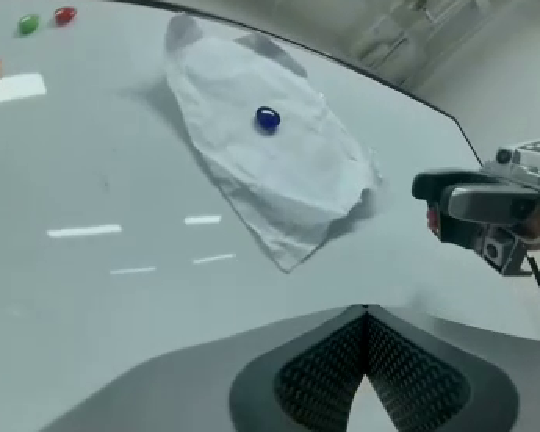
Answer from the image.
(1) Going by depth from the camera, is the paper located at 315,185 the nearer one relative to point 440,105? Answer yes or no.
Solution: yes
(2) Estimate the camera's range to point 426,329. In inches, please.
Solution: Roughly 2.9in.
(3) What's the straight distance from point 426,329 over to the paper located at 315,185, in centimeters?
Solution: It's about 19.8cm.
